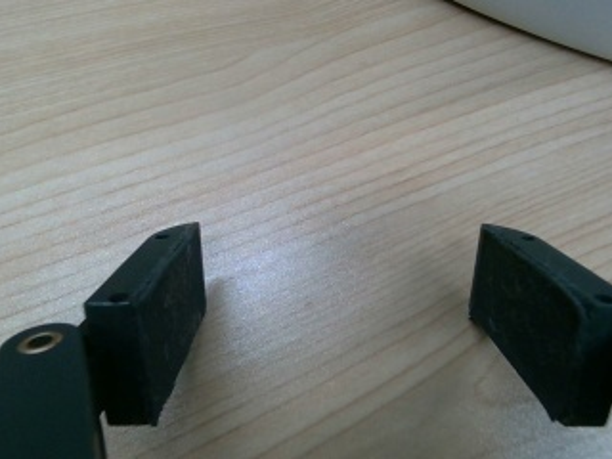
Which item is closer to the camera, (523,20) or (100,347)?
(100,347)

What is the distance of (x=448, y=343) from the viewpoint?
0.102 metres

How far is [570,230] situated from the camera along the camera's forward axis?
118 mm

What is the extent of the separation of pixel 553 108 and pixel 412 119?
1.94 inches

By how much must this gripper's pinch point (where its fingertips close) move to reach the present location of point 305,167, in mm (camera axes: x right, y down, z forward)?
(-8, -26, 13)

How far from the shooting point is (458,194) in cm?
12.3

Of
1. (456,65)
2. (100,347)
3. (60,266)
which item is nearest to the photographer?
(100,347)

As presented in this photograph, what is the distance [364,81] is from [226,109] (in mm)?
49

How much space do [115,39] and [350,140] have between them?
9.8 centimetres

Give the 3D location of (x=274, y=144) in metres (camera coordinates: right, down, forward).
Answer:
(-0.010, -0.027, 0.130)

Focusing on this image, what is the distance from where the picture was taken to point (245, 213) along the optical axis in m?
0.118

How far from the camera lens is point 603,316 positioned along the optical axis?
0.199 ft

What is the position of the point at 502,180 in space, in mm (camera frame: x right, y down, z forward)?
(59, -15, 126)

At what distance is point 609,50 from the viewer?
0.475 feet

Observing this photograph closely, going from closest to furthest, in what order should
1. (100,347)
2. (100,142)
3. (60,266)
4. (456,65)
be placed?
1. (100,347)
2. (60,266)
3. (100,142)
4. (456,65)

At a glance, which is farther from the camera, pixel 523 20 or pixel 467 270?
pixel 523 20

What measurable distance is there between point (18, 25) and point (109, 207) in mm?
99

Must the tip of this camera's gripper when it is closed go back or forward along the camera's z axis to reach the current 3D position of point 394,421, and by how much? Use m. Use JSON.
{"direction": "back", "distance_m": 0.021}

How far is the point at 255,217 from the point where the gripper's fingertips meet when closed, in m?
0.025

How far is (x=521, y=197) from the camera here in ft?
0.403

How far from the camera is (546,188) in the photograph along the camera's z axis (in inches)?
4.91

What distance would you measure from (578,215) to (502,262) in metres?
0.058

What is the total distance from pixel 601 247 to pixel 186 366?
0.377 feet

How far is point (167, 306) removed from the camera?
0.071m

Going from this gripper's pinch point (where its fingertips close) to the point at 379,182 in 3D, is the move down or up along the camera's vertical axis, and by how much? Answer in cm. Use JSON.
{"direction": "up", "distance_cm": 2.2}

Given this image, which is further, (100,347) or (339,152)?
(339,152)

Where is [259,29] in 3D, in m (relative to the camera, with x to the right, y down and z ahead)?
(-0.018, -0.076, 0.158)
